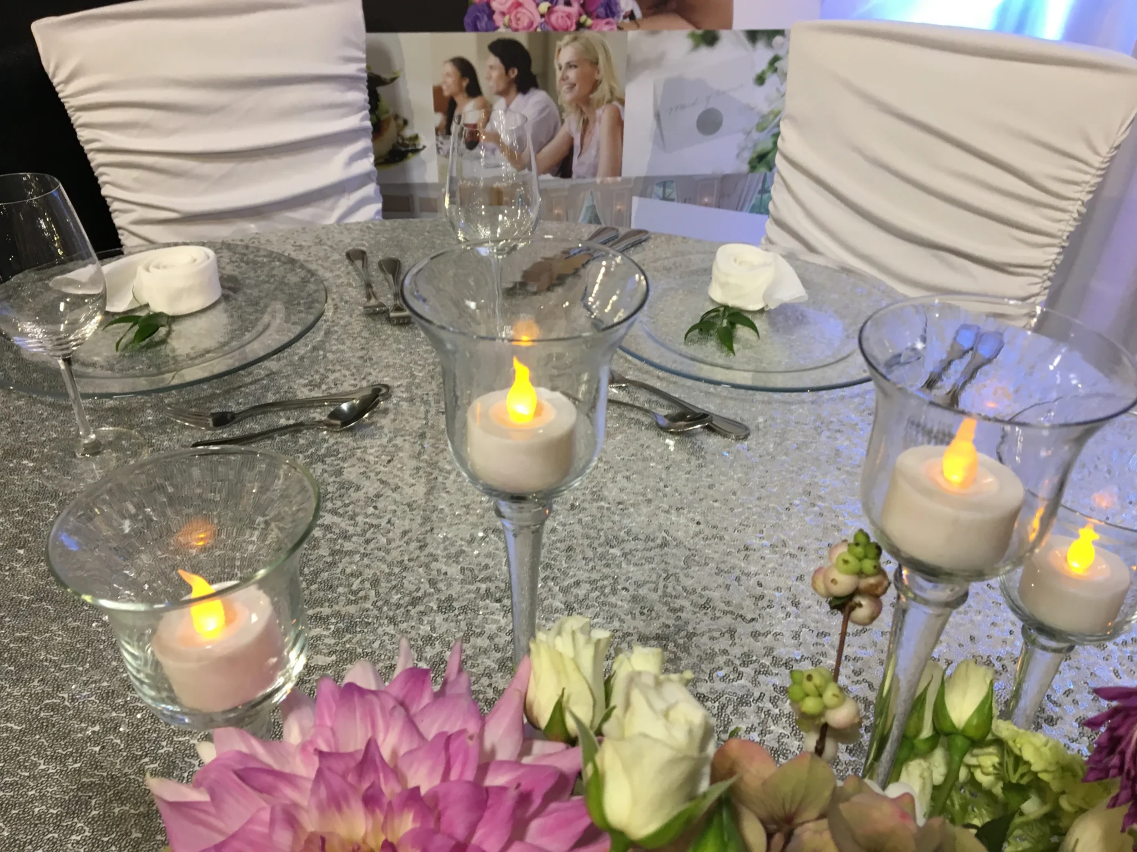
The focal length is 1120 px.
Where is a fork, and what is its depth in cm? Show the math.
Pixel: (262, 409)
Opposite edges: (166, 416), (389, 391)
Apparent size = sqrt((389 - 166)**2 + (416 - 391)**2) = 224 px
Physical size ~ 15.9 cm
Depth = focal length * physical size / apparent size = 1120 * 15.9 / 224 = 79.5 cm
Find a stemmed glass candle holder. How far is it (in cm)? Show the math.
Pixel: (526, 376)
Opposite edges: (518, 659), (526, 240)
Apparent size = sqrt((526 - 518)**2 + (659 - 240)**2) = 419 px
Physical size ~ 20.1 cm
Depth = focal length * physical size / apparent size = 1120 * 20.1 / 419 = 53.7 cm
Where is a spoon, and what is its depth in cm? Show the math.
Pixel: (328, 422)
Opposite edges: (190, 445), (386, 397)
Apparent size = sqrt((386 - 190)**2 + (445 - 397)**2) = 202 px
Physical size ~ 14.5 cm
Depth = focal length * physical size / apparent size = 1120 * 14.5 / 202 = 80.4 cm
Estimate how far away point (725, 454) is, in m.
0.785
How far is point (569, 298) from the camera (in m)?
0.646
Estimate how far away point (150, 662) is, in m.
0.502
